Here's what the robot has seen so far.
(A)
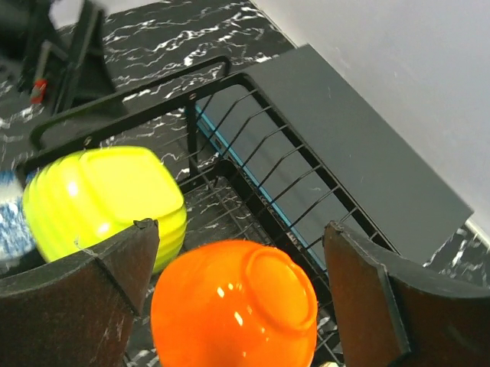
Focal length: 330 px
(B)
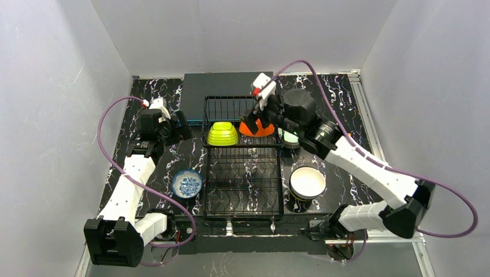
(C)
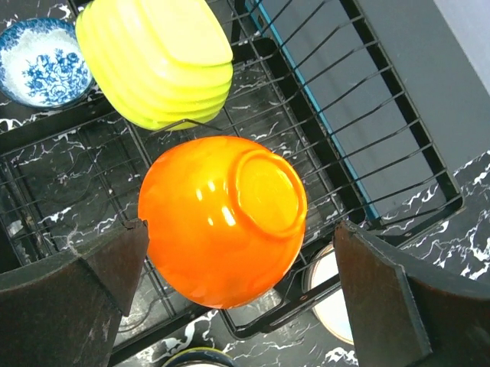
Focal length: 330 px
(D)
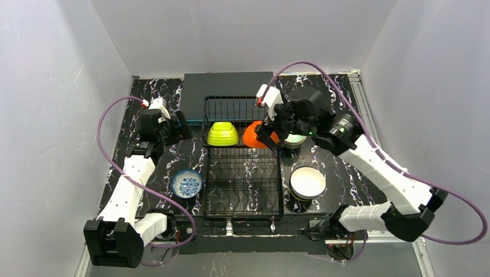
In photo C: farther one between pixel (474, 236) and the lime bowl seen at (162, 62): Pixel (474, 236)
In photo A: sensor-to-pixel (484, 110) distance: 50 centimeters
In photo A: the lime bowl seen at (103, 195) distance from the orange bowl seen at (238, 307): 10 centimeters
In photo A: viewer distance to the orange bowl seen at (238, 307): 17 centimeters
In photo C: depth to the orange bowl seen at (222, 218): 18 centimeters
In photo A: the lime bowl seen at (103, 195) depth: 20 centimeters
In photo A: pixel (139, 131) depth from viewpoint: 55 centimeters
